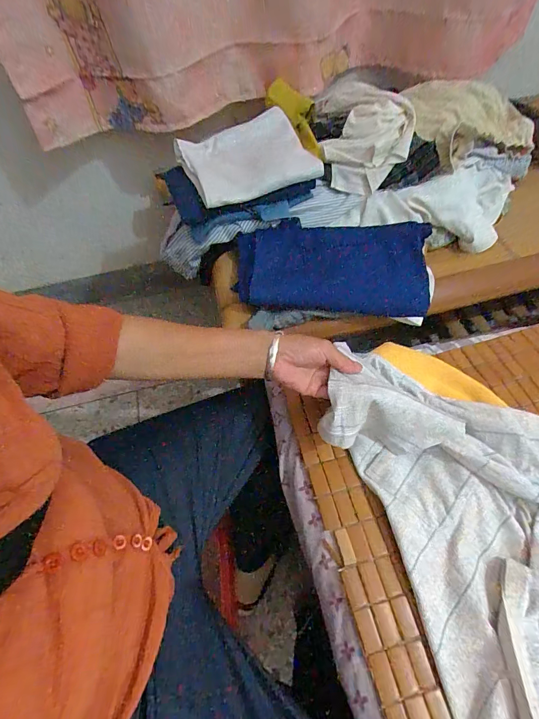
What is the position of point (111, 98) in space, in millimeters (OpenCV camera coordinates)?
(-323, -533, 736)

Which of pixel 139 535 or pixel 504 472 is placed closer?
pixel 139 535

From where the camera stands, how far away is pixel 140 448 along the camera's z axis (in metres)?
0.483

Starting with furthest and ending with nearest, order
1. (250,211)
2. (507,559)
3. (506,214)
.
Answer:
(506,214)
(250,211)
(507,559)

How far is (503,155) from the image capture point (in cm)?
76.7

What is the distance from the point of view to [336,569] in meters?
0.426

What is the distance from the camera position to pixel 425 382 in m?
0.533

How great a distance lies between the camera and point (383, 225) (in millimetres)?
676

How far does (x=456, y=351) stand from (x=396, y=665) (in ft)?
1.402

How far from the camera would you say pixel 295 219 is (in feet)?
2.241

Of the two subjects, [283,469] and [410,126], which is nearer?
[283,469]

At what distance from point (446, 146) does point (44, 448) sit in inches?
31.48

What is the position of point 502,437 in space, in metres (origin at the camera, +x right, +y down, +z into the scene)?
(0.305, 0.102, 0.473)

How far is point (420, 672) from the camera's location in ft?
1.218

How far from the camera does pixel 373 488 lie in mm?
456

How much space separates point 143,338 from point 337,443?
25.1 cm

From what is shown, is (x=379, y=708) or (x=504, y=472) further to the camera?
(x=504, y=472)

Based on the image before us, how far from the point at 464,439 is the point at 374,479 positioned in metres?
0.125

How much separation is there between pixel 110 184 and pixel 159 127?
195 millimetres

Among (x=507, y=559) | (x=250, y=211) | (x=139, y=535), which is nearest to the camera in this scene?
(x=139, y=535)

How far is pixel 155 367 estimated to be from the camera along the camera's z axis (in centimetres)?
39.7

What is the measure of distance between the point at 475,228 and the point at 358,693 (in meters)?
0.758

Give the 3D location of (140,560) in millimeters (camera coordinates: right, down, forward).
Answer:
(-116, 181, 326)
